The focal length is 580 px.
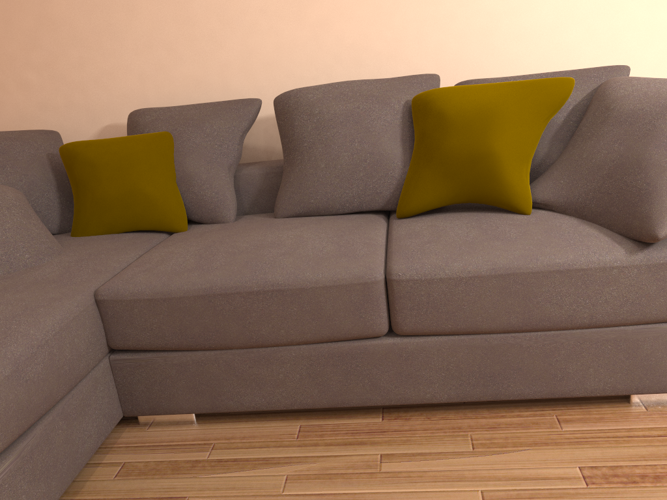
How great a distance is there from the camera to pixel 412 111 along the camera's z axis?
2455 millimetres

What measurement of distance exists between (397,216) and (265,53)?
1287 mm

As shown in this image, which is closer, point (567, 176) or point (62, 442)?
point (62, 442)

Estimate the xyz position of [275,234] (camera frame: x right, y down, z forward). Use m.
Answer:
(-0.23, -0.06, 2.26)

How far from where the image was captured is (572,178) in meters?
2.04

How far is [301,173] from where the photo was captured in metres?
2.55

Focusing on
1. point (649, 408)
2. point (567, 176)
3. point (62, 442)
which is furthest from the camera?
point (567, 176)

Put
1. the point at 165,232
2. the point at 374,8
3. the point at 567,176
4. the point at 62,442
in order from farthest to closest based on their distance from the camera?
the point at 374,8 → the point at 165,232 → the point at 567,176 → the point at 62,442

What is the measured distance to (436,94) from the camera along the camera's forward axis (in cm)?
235

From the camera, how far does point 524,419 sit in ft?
6.24

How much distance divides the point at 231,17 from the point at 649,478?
8.93ft

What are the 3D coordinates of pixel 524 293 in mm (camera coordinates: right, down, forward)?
(592, 136, 1789)

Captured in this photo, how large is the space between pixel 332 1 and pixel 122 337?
6.46 feet

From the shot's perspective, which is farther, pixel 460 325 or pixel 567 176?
pixel 567 176

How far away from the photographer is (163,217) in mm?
2602

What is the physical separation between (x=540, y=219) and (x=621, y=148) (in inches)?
13.4

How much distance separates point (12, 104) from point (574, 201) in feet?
9.93

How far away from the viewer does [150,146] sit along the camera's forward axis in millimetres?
2680

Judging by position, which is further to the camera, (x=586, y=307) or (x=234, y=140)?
(x=234, y=140)

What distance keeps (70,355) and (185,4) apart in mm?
2029

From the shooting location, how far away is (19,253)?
2.19 metres

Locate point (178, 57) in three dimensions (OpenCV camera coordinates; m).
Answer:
(-0.84, -1.04, 3.11)

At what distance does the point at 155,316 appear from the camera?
1952 mm
